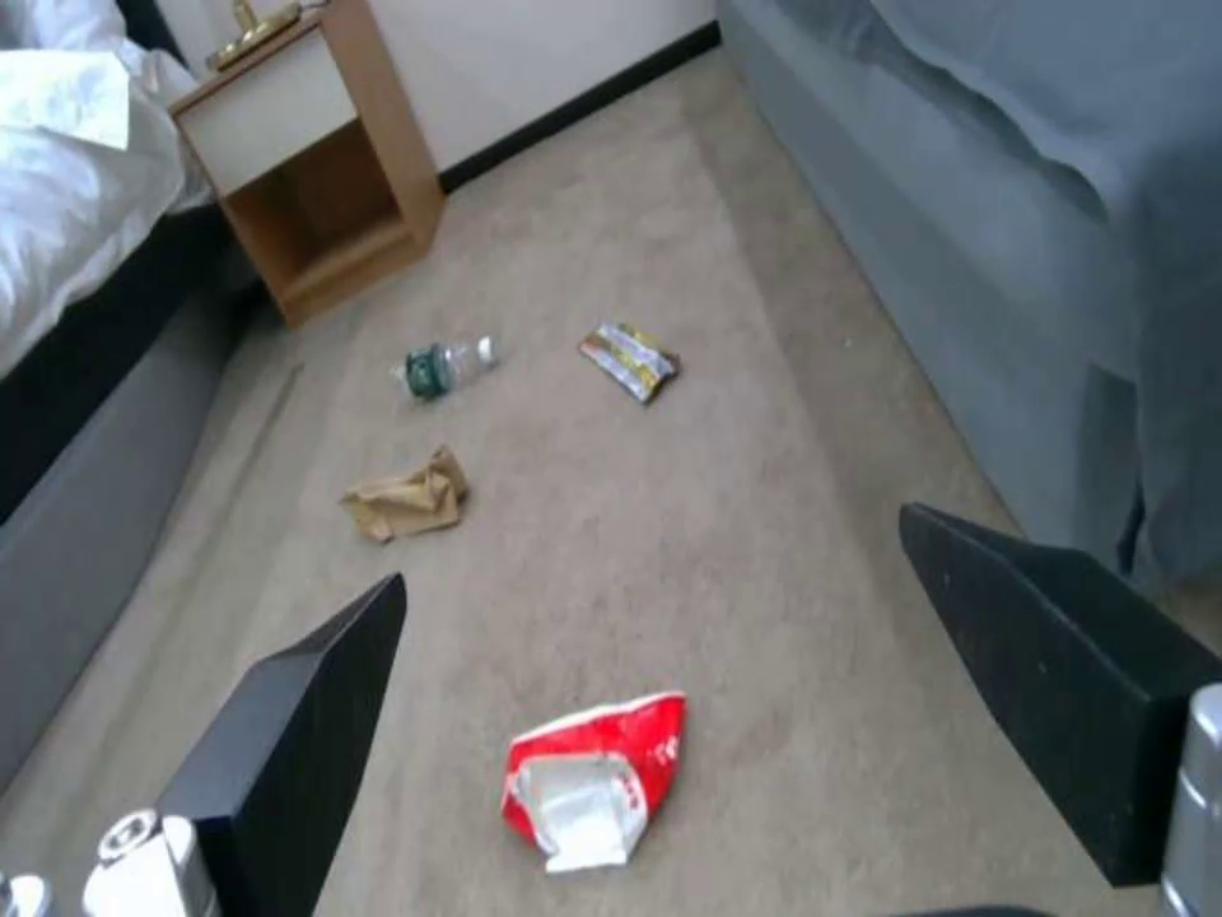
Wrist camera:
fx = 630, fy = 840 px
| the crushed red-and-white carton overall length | 138 millimetres |
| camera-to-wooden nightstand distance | 1364 millimetres |
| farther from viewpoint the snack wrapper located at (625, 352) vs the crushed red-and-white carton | the snack wrapper |
